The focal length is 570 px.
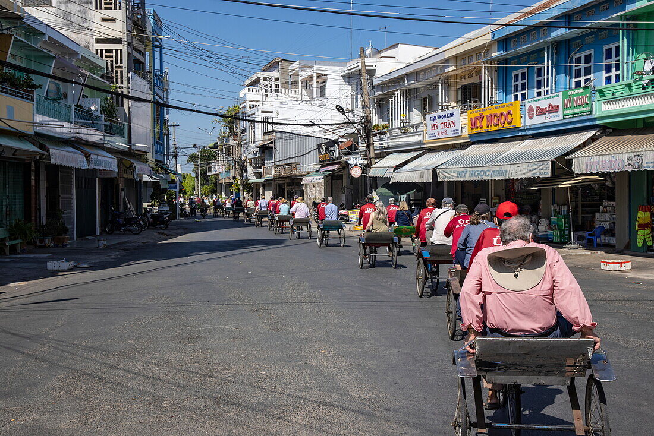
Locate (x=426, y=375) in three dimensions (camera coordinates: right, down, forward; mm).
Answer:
(1008, 1591, 5793)

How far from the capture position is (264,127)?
66562mm

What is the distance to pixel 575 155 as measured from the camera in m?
17.5

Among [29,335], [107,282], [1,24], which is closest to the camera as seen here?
[29,335]

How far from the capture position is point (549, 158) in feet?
59.6

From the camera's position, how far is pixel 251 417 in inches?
184

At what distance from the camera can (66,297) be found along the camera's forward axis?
1067cm

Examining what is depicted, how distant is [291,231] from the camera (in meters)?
24.7

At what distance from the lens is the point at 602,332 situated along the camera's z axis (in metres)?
7.58

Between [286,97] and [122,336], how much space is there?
52.6m

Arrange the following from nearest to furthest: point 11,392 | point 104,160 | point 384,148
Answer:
point 11,392 < point 104,160 < point 384,148

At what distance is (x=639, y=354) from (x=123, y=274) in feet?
37.2

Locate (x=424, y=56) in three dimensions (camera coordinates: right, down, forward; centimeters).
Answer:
(515, -851, 3017)

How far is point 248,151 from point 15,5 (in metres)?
55.3

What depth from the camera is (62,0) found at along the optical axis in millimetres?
33281

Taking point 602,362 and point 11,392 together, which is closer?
point 602,362

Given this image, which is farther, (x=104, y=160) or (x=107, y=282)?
(x=104, y=160)

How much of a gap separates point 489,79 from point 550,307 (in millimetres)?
22106

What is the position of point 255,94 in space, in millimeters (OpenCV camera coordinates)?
(-8313, -14315, 66438)

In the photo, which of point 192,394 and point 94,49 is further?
point 94,49

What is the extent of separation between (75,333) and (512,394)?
5895 mm

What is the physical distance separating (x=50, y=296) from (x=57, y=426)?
7.22m

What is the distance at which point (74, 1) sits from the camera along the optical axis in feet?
110
